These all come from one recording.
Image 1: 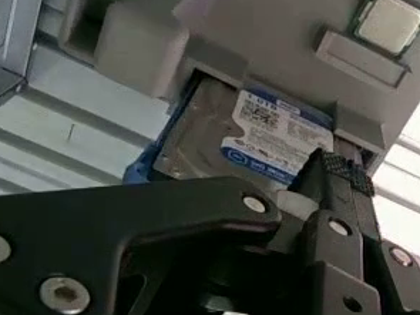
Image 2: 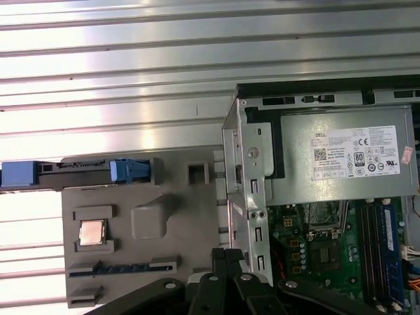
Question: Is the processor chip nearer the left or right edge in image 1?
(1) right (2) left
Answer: 1

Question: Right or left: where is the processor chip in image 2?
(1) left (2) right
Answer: 1

